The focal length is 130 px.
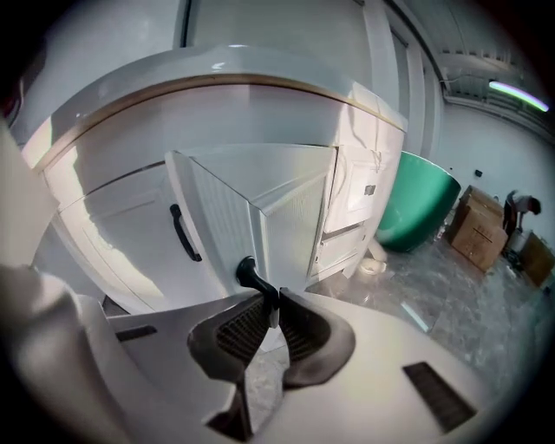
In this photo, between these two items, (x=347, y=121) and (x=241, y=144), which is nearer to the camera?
(x=241, y=144)

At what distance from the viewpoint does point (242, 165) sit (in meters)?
0.169

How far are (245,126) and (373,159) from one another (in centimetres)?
32.1

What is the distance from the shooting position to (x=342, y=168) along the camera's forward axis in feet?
0.844

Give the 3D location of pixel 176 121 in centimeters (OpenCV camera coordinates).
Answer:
(-12.9, -12.8, 11.7)

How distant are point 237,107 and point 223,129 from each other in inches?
1.42

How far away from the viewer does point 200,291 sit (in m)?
0.270

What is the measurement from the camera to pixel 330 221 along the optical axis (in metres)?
0.330

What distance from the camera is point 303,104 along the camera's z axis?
16.2 cm

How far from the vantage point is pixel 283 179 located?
0.688 feet

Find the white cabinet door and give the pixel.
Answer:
[220,217]

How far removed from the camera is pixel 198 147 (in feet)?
0.481

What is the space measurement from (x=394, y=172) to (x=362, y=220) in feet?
0.676

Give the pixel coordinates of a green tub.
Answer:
(421, 208)

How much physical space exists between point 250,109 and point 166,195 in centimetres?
17.2

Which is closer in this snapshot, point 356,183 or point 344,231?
point 356,183

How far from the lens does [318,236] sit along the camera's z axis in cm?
35.3

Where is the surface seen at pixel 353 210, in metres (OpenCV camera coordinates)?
(0.219, -0.035, 0.346)

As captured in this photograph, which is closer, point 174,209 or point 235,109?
point 235,109
